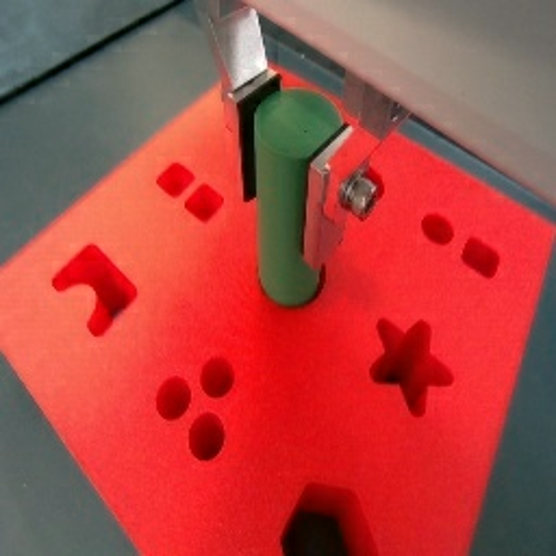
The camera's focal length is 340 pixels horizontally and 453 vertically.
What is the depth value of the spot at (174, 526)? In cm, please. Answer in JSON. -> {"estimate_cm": 12.6}
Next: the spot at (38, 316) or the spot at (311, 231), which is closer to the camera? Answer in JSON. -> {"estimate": "spot at (311, 231)"}
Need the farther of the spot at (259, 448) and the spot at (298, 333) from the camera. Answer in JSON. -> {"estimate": "spot at (298, 333)"}
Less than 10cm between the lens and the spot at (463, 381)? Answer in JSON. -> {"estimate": false}
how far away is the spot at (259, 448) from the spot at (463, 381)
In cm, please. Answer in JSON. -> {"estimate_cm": 9.4}
